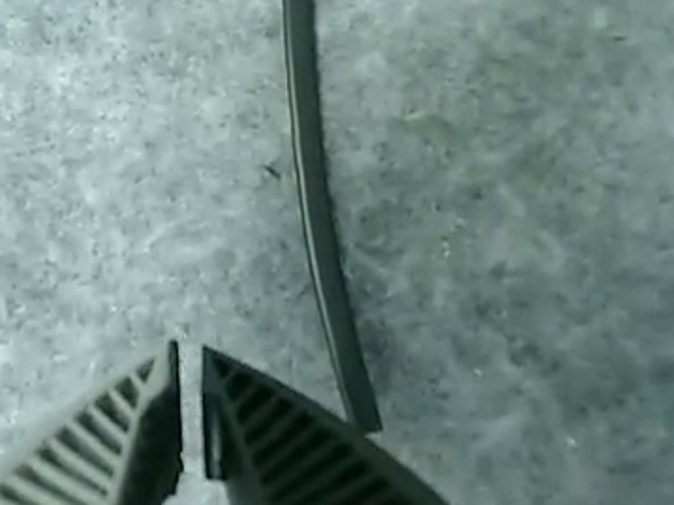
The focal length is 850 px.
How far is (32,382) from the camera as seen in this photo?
0.527ft

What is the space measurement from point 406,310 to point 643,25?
0.209 ft

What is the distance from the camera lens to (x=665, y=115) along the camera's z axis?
14.8cm

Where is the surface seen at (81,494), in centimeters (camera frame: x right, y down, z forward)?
(-2.8, 2.7, 9.2)

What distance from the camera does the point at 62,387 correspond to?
0.16 metres

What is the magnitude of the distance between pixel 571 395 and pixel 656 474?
0.058 feet

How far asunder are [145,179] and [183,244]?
1.5 cm

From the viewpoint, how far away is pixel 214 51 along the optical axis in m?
0.16

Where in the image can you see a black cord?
(308, 153)

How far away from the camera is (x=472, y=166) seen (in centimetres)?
15.2

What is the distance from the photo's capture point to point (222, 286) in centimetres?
15.7

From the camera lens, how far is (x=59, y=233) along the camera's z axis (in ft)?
0.53

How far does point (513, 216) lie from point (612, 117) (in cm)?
2.4

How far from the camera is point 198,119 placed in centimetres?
16.0

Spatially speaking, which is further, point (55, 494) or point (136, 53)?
point (136, 53)

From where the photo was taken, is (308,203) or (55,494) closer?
(55,494)

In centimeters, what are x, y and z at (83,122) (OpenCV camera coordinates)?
(-5.0, -2.6, 16.3)
